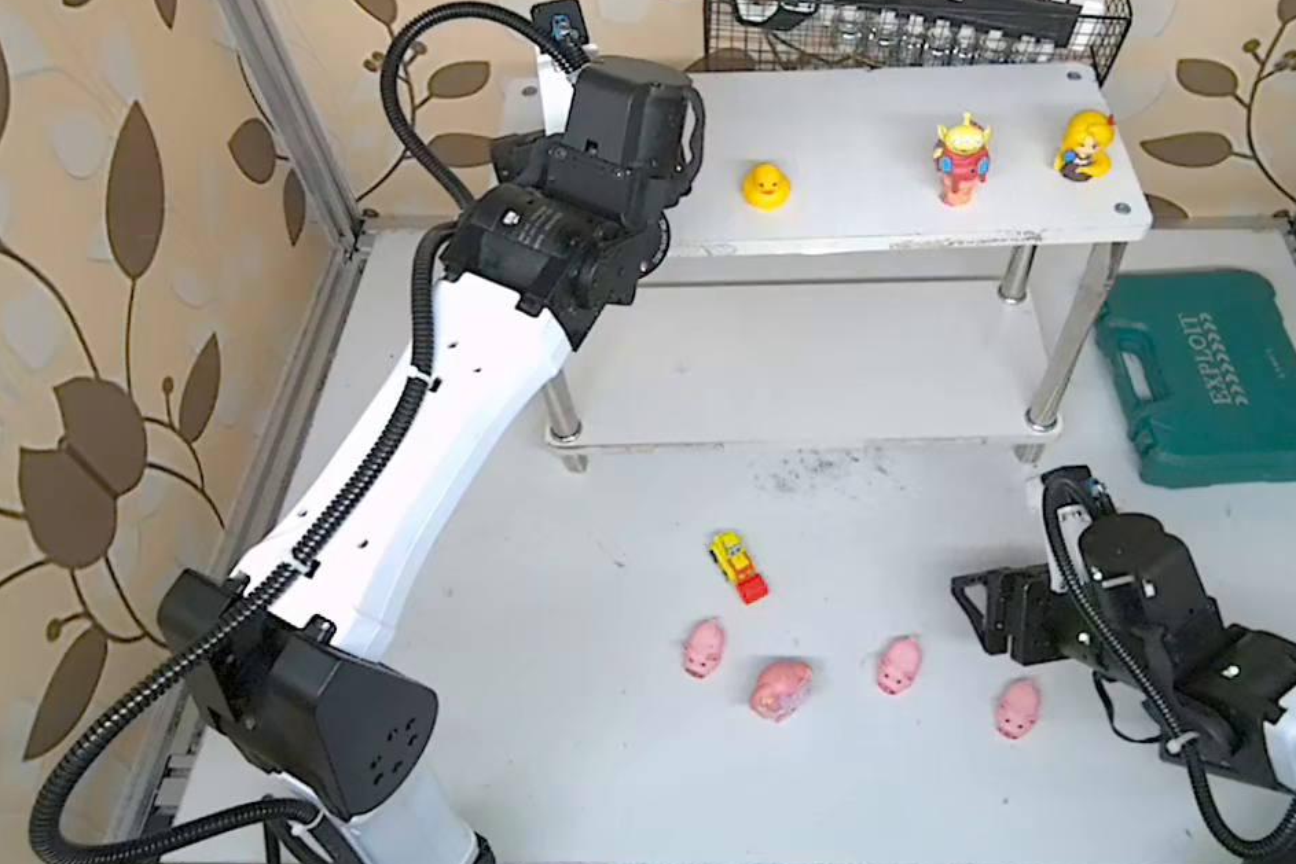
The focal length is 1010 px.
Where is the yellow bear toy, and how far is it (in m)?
(1080, 153), 0.761 m
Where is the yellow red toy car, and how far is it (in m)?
(733, 552), 0.929 m
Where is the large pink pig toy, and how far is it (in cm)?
(775, 690), 82.4 cm
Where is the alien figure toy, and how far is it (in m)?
(962, 162), 0.716 m
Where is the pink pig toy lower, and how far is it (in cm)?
(1014, 712), 83.8 cm
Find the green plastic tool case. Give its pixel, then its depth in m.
(1207, 378), 1.011 m
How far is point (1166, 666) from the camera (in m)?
0.65
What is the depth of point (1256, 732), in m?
0.58
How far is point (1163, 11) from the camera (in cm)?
103.3
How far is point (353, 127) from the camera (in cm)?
115.6
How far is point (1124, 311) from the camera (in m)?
1.07
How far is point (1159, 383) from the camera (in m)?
1.02
